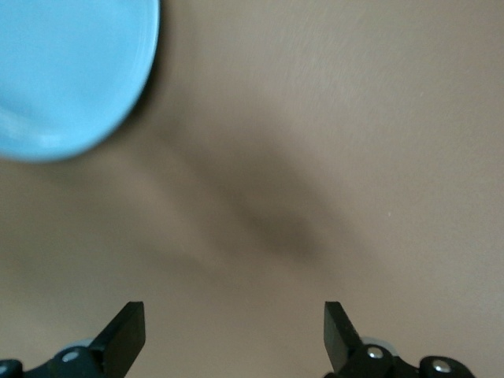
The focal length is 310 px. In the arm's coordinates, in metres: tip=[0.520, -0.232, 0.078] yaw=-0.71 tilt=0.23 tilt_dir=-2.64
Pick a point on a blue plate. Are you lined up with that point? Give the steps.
Blue plate: pixel (77, 57)
Spot straight below the gripper: (250, 237)
Error right in the image ~ -0.117 m
Error up in the image ~ 0.138 m
Image right, in the arm's axes = (cos(yaw), sin(yaw)) = (cos(-0.71), sin(-0.71)) = (0.758, -0.652)
Image up, in the arm's axes = (-sin(yaw), cos(yaw)) = (0.652, 0.758)
Move = error right * image right + error up * image up = -0.117 * (0.758, -0.652) + 0.138 * (0.652, 0.758) = (0.001, 0.181) m
Goal = tip + move = (0.520, -0.232) + (0.001, 0.181) = (0.521, -0.051) m
Length of the move = sqrt(0.001**2 + 0.181**2) = 0.181 m
Lined up (within 0.02 m)? 0.181 >= 0.02, so no
